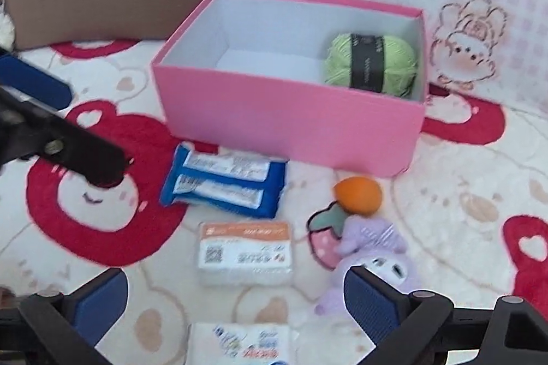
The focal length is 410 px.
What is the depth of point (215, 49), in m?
0.567
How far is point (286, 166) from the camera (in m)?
0.452
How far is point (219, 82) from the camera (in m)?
0.399
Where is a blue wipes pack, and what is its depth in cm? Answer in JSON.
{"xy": [243, 184], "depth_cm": 42.3}
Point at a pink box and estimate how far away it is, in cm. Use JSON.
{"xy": [239, 73], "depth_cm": 38.2}
